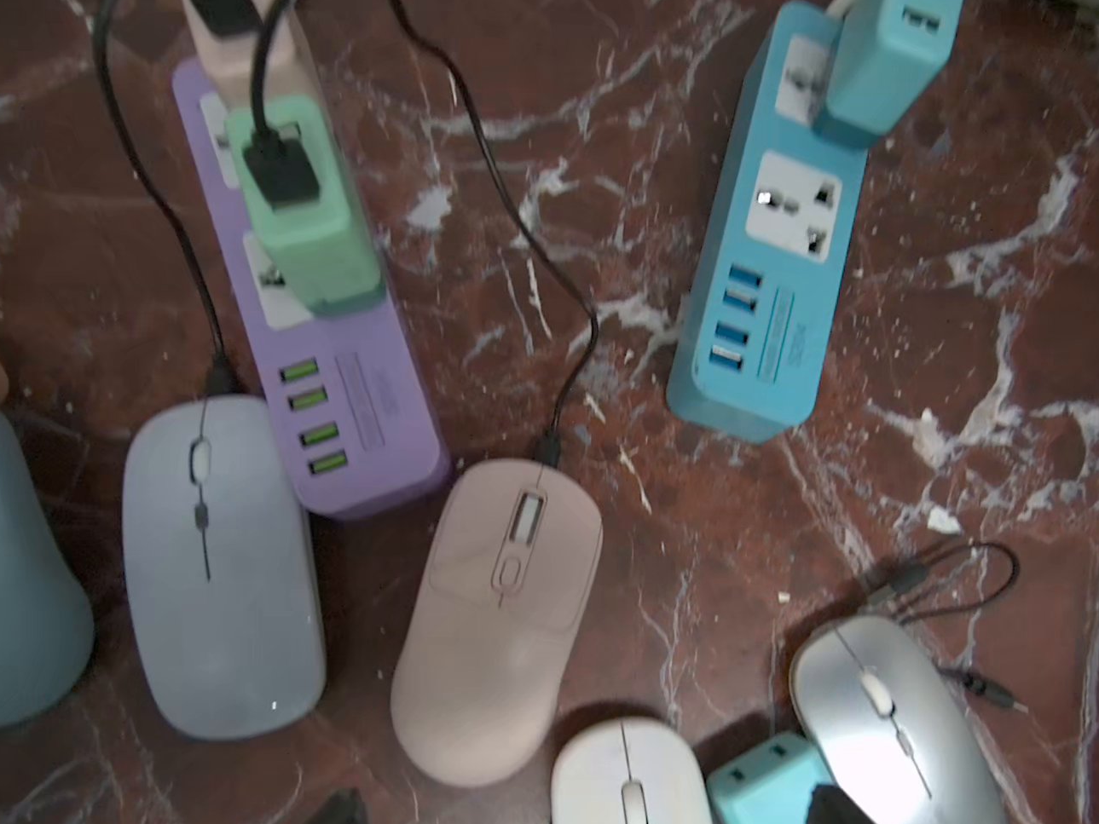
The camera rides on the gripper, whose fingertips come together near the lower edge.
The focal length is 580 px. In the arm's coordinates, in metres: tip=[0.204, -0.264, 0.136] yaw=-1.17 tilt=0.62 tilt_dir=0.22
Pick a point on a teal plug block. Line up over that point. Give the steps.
Teal plug block: pixel (315, 237)
Where the gripper would land: (550, 698)
Error right in the image: about -0.066 m
Error up in the image: about 0.121 m
Image right, in the arm's axes = (cos(yaw), sin(yaw)) = (cos(-1.17), sin(-1.17)) = (0.390, -0.921)
Image up, in the arm's axes = (-sin(yaw), cos(yaw)) = (0.921, 0.390)
Move = error right * image right + error up * image up = -0.066 * (0.390, -0.921) + 0.121 * (0.921, 0.390) = (0.086, 0.108) m
Goal = tip + move = (0.204, -0.264) + (0.086, 0.108) = (0.290, -0.156) m
Distance to move = sqrt(0.086^2 + 0.108^2) = 0.138 m
Lined up already (within 0.02 m)? 0.138 >= 0.02, so no
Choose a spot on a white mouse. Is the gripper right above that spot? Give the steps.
White mouse: pixel (218, 543)
Where the gripper would land: (550, 698)
Error right in the image: about -0.109 m
Error up in the image: about 0.047 m
Image right, in the arm's axes = (cos(yaw), sin(yaw)) = (cos(-1.17), sin(-1.17)) = (0.390, -0.921)
Image up, in the arm's axes = (-sin(yaw), cos(yaw)) = (0.921, 0.390)
Move = error right * image right + error up * image up = -0.109 * (0.390, -0.921) + 0.047 * (0.921, 0.390) = (0.001, 0.119) m
Goal = tip + move = (0.204, -0.264) + (0.001, 0.119) = (0.205, -0.145) m
Distance to move = sqrt(0.001^2 + 0.119^2) = 0.119 m
Lined up (within 0.02 m)? 0.119 >= 0.02, so no
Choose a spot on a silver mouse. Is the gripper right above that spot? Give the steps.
Silver mouse: pixel (877, 713)
Where the gripper would land: (550, 698)
Error right in the image: about 0.122 m
Error up in the image: about -0.010 m
Image right, in the arm's axes = (cos(yaw), sin(yaw)) = (cos(-1.17), sin(-1.17)) = (0.390, -0.921)
Image up, in the arm's axes = (-sin(yaw), cos(yaw)) = (0.921, 0.390)
Move = error right * image right + error up * image up = 0.122 * (0.390, -0.921) + (-0.010) * (0.921, 0.390) = (0.038, -0.116) m
Goal = tip + move = (0.204, -0.264) + (0.038, -0.116) = (0.242, -0.380) m
Distance to move = sqrt(0.038^2 + (-0.116)^2) = 0.122 m
Lined up (within 0.02 m)? 0.122 >= 0.02, so no
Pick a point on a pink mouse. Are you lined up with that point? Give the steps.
Pink mouse: pixel (519, 528)
Where the gripper would land: (550, 698)
Error right in the image: about -0.010 m
Error up in the image: about 0.052 m
Image right, in the arm's axes = (cos(yaw), sin(yaw)) = (cos(-1.17), sin(-1.17)) = (0.390, -0.921)
Image up, in the arm's axes = (-sin(yaw), cos(yaw)) = (0.921, 0.390)
Move = error right * image right + error up * image up = -0.010 * (0.390, -0.921) + 0.052 * (0.921, 0.390) = (0.044, 0.029) m
Goal = tip + move = (0.204, -0.264) + (0.044, 0.029) = (0.248, -0.235) m
Distance to move = sqrt(0.044^2 + 0.029^2) = 0.053 m
Lined up (within 0.02 m)? 0.053 >= 0.02, so no
